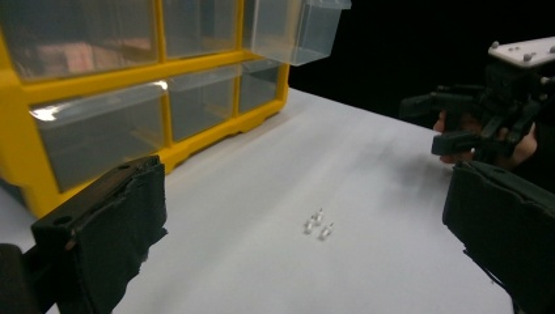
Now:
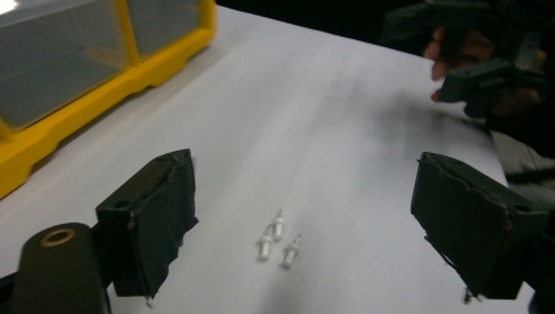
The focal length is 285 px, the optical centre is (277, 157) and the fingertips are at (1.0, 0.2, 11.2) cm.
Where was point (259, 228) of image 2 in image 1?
[306, 216]
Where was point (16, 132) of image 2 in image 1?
[174, 143]
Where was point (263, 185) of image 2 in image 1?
[311, 194]
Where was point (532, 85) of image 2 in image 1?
[492, 147]
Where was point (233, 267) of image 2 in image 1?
[288, 233]
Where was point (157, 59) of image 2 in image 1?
[247, 115]
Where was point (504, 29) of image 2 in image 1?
[482, 113]
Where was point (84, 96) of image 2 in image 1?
[205, 130]
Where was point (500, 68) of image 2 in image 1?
[468, 135]
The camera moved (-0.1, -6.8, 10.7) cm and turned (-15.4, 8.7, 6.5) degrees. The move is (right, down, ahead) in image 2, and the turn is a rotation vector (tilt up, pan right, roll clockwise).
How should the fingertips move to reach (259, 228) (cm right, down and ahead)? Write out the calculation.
Same point in image 1: (306, 216)
Lens distortion: small
Corrected for the turn = (306, 216) rotated by (15.4, -8.7, -6.5) degrees = (264, 137)
Parallax in y = 137 - 228 = -91 px
Pixels from centre = 137 - 157 = -20 px
Depth = (focal length * move down - pixels from centre * move ahead) / parallax = (285 * (-6.8) - (-20) * 10.7) / (-91) = (-1938 - (-214)) / (-91) = -1724 / (-91) = 18.9 cm
Right of the camera = (x - centre x) * depth / focal length = (259 - 277) * 18.9 / 285 = -1.2 cm
Down from the camera = (y - centre y) * depth / focal length = (228 - 157) * 18.9 / 285 = 4.7 cm
From the fingertips = (right, down, depth) - fingertips = (-1.2, 4.7, 18.9) - (1.0, 0.2, 11.2) = (-2.2, 4.5, 7.7) cm
Between the fingers? no
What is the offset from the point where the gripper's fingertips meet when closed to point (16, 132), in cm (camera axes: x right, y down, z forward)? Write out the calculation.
Same point in image 1: (174, 143)
Lens distortion: small
Corrected for the turn = (174, 143) rotated by (15.4, -8.7, -6.5) degrees = (109, 75)
Parallax in x = 109 - 16 = 93 px
Pixels from centre = 109 - 277 = -168 px
Depth = (focal length * move right - pixels from centre * move ahead) / parallax = (285 * (-0.1) - (-168) * 10.7) / 93 = (-28.5 - (-1797.6)) / 93 = 1769.1 / 93 = 19.0 cm
Right of the camera ~ -17.6 cm
Down from the camera ~ -1.7 cm
From the fingertips = (right, down, depth) - fingertips = (-17.6, -1.7, 19.0) - (1.0, 0.2, 11.2) = (-18.6, -1.9, 7.8) cm
Between the fingers? no
